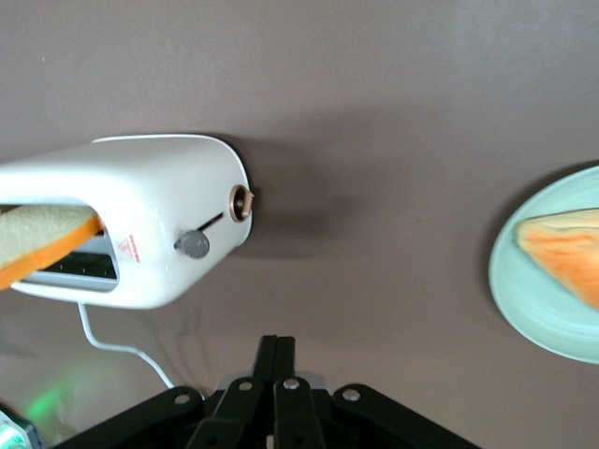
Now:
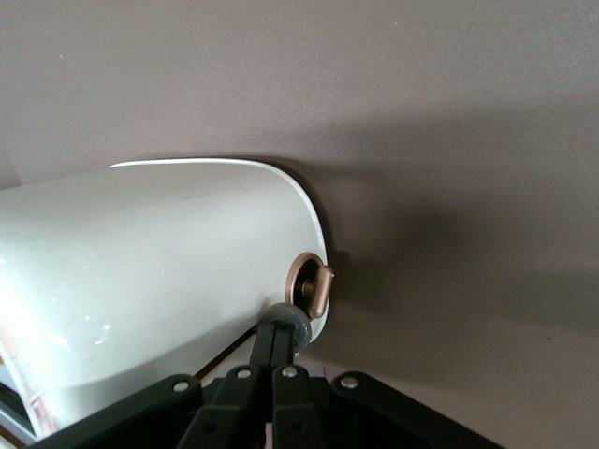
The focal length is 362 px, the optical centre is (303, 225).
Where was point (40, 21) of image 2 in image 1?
[23, 30]
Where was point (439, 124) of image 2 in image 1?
[303, 116]
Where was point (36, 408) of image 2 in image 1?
[124, 246]
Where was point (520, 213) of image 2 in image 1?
[342, 159]
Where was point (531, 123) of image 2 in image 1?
[341, 116]
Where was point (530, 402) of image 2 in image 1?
[355, 256]
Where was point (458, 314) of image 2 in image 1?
[320, 215]
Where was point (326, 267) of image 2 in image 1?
[249, 191]
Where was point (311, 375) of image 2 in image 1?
on the gripper
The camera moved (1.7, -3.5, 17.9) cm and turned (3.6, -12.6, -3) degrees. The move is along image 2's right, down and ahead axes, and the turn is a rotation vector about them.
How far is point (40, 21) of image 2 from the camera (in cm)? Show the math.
Same point in image 1: (23, 30)
Lens distortion: small
Without the rotation = (23, 30) rotated by (-3.6, 12.6, 3) degrees = (147, 70)
Parallax in x = 147 - 40 = 107 px
Pixels from centre = 147 - 303 = -156 px
Depth = (focal length * move right - pixels from centre * move ahead) / parallax = (362 * 1.7 - (-156) * 17.9) / 107 = (615.4 - (-2792.4)) / 107 = 3407.8 / 107 = 31.8 cm
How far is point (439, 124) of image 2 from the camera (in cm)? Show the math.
Same point in image 1: (303, 116)
Lens distortion: small
Without the rotation = (303, 116) rotated by (-3.6, 12.6, 3) degrees = (388, 140)
Parallax in x = 388 - 439 = -51 px
Pixels from centre = 388 - 303 = 85 px
Depth = (focal length * move right - pixels from centre * move ahead) / parallax = (362 * 1.7 - 85 * 17.9) / (-51) = (615.4 - 1521.5) / (-51) = -906.1 / (-51) = 17.8 cm
